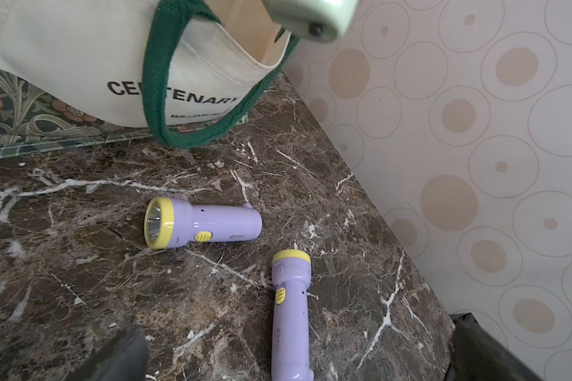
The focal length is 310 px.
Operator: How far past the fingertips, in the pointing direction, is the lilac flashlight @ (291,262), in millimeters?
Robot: 196 millimeters
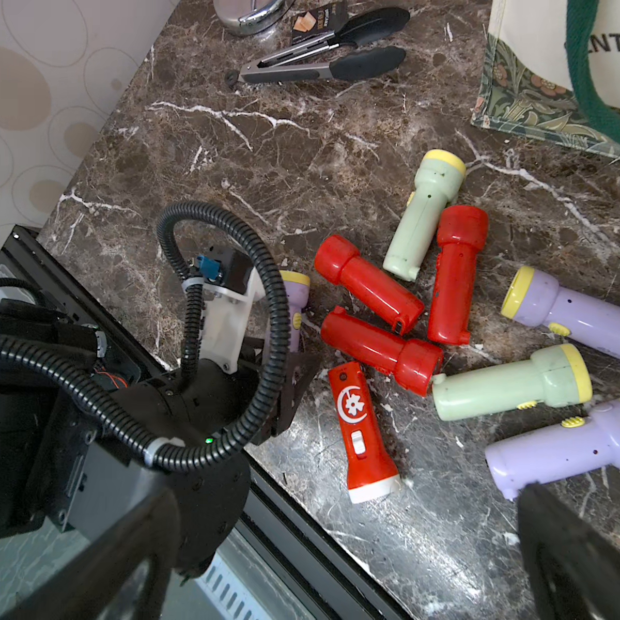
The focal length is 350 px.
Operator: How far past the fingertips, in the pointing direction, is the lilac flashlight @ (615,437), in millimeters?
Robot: 128 millimeters
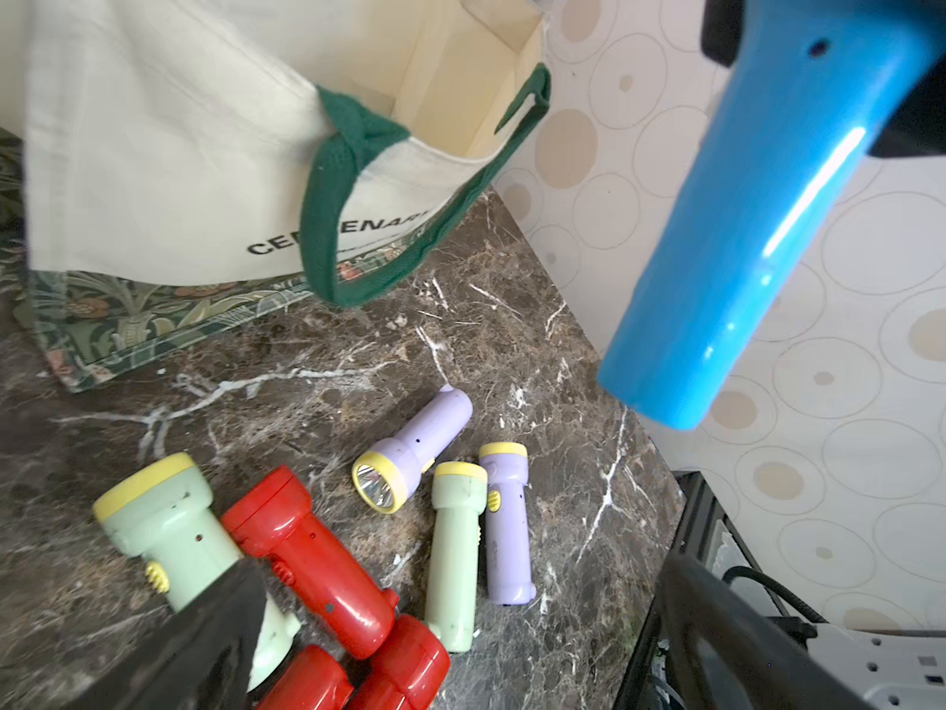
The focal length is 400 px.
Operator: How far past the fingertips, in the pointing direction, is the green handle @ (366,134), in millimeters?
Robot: 89 millimeters
